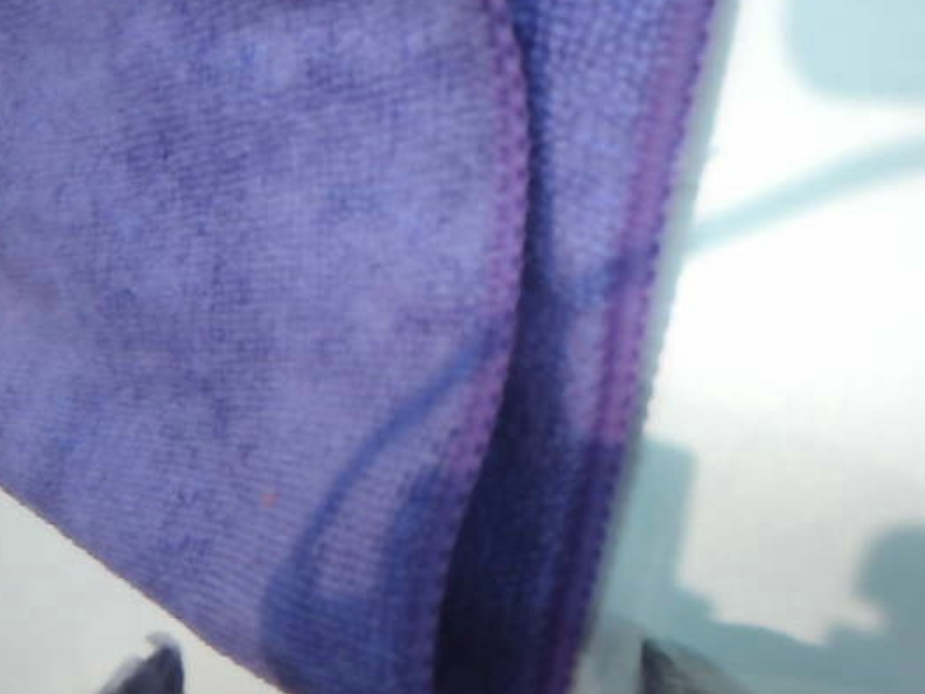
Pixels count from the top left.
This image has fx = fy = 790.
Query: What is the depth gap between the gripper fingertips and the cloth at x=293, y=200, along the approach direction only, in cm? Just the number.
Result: 4.9
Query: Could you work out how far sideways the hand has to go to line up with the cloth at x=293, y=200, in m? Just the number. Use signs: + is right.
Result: -0.021
